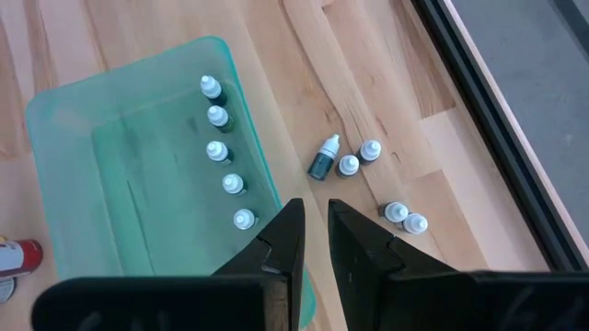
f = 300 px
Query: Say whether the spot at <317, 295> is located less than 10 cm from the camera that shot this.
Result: No.
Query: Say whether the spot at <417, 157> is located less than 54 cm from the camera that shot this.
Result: Yes.
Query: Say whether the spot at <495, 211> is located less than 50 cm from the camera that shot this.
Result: Yes.
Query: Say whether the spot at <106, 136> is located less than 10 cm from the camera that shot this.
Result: No.
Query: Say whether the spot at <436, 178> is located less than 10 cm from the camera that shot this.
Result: No.
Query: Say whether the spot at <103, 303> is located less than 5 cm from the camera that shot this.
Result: Yes.
